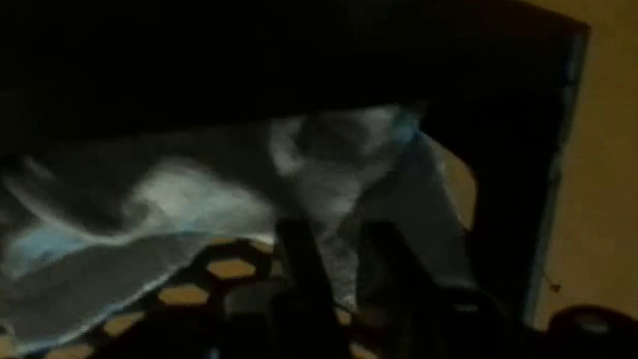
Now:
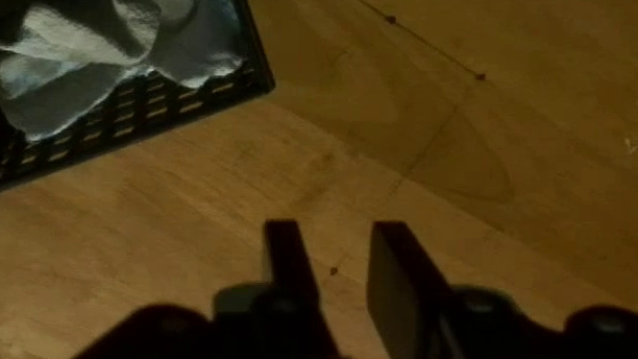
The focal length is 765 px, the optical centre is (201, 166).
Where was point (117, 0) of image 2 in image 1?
[282, 145]
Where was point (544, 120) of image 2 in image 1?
hidden
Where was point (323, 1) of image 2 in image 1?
hidden
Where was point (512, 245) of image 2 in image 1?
out of view
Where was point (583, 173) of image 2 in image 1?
out of view
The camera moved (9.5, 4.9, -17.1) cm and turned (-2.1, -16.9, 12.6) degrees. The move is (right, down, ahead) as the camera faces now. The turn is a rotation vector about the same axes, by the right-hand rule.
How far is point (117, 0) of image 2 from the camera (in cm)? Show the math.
Same point in image 1: (282, 145)
Lens distortion: small
With the camera's turn undone = (282, 145) rotated by (2.1, 16.9, -12.6) degrees = (513, 69)
Shift in x = 513 - 117 = 396 px
Pixels from centre = 513 - 201 = 312 px
Depth = (focal length · move right - pixels from centre · move ahead) / shift = (765 · 9.5 - 312 · (-17.1)) / 396 = (7267.5 - (-5335.2)) / 396 = 12602.7 / 396 = 31.8 cm
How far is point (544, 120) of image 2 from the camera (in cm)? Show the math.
Same point in image 1: hidden, so can't triangulate
Estimated depth ≈ 47.5 cm
